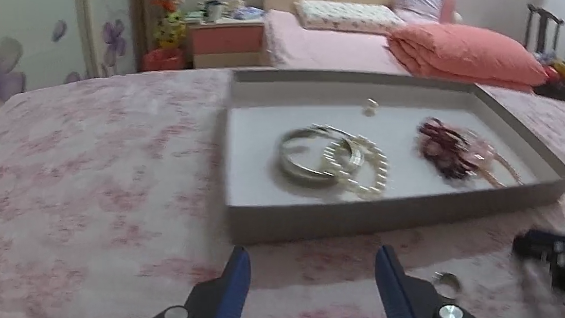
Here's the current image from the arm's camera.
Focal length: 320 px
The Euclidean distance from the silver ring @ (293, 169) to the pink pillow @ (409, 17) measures 212.1 centimetres.
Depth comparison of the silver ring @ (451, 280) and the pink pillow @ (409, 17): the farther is the pink pillow.
